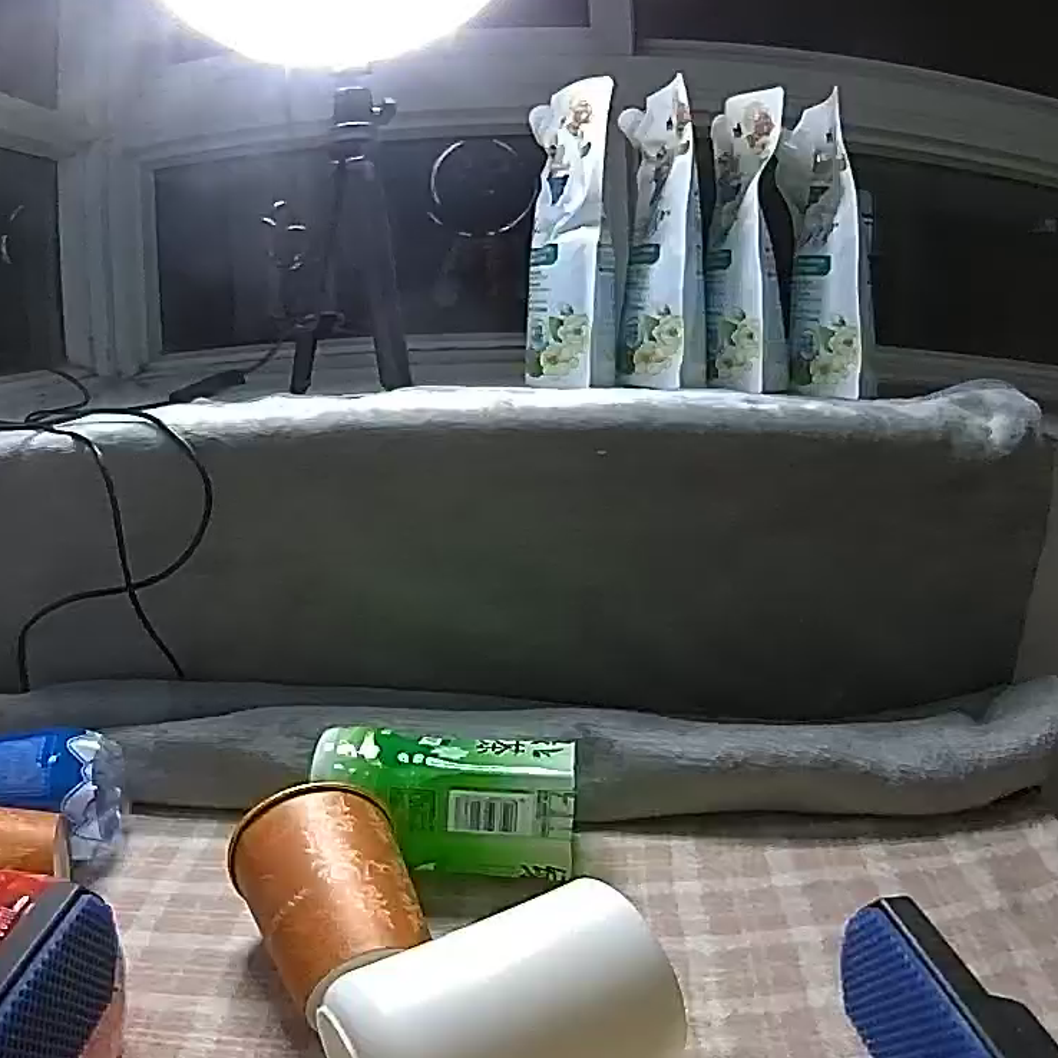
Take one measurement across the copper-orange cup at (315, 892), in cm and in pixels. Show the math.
True span ~ 5.9 cm
Edges: (256, 921), (398, 853)
Span in the image = sqrt((398 - 256)**2 + (921 - 853)**2) = 157 px
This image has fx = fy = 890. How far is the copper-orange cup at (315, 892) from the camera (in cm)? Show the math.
Depth = focal length * true span / span in the image = 890 * 5.9 / 157 = 33.4 cm
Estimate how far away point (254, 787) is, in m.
0.44
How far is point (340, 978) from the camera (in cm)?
25.1
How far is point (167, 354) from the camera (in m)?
1.21
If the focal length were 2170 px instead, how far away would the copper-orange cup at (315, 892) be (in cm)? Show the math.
Depth = focal length * true span / span in the image = 2170 * 5.9 / 157 = 81.5 cm
